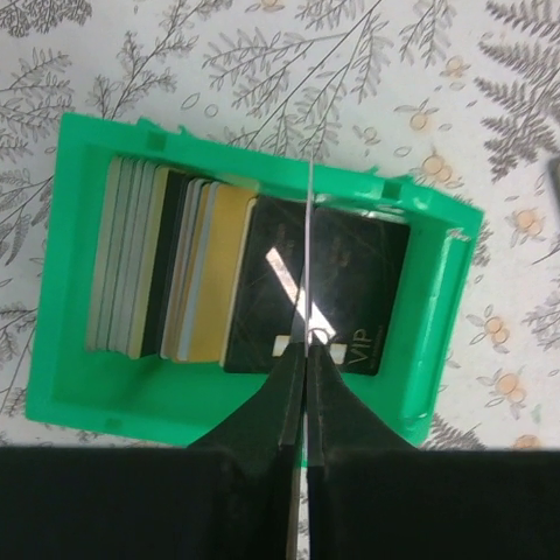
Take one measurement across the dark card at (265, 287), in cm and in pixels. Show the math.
Actual size ≈ 3.0 cm
Endpoints: (238, 282), (296, 293)
Size in pixels = √((296 - 238)² + (293 - 282)²) = 59 px
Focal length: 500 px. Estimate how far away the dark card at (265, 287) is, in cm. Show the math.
Depth = focal length × actual size / size in pixels = 500 × 3.0 / 59 = 25.4 cm
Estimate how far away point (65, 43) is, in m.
0.24
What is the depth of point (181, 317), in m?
0.23
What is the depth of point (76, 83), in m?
0.25
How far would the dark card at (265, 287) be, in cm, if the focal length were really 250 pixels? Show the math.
Depth = focal length × actual size / size in pixels = 250 × 3.0 / 59 = 12.7 cm
